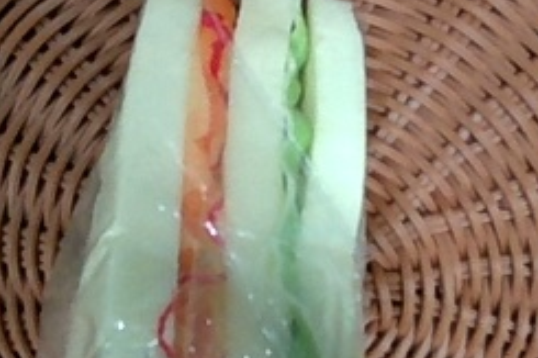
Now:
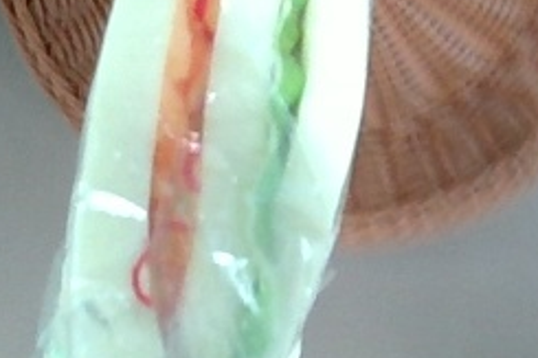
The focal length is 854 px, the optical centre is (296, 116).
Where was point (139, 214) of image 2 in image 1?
moved
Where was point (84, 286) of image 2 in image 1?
moved
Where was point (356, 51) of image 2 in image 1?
moved
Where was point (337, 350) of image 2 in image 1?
out of view
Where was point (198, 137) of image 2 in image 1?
moved
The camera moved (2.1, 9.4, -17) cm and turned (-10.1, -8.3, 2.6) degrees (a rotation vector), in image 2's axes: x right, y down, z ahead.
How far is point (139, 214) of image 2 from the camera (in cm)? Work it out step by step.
In image 1: it moved, so can't triangulate
Depth by eye ≈ 15.5 cm
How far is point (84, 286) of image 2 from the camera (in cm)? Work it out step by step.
In image 1: it moved, so can't triangulate
Depth by eye ≈ 14.8 cm
